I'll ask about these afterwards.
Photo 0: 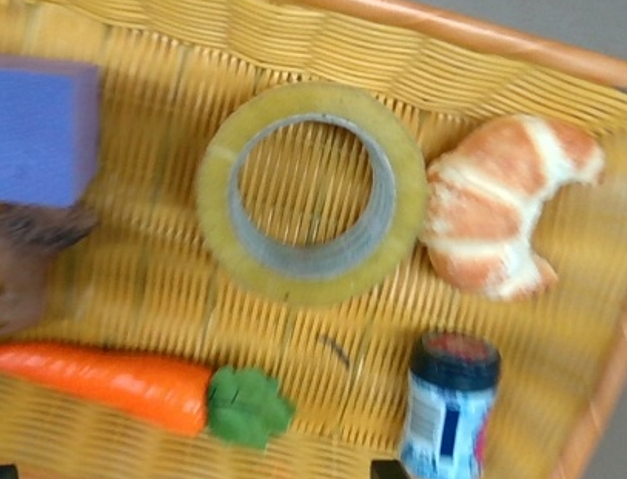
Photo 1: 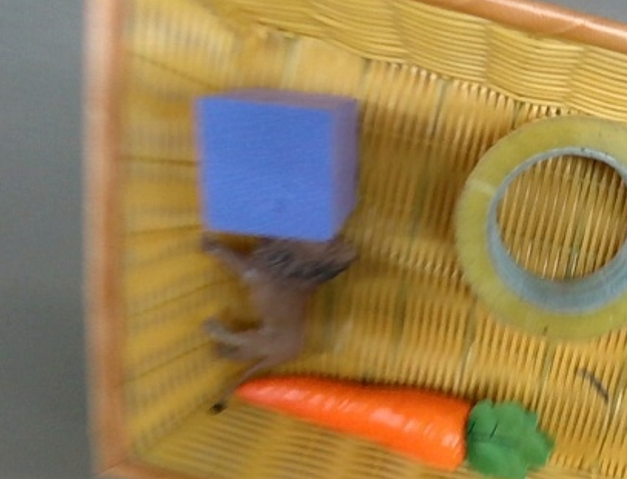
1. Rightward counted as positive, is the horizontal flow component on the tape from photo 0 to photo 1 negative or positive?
Positive
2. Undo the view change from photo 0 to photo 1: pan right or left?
Right
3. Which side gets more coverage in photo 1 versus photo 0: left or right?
Left
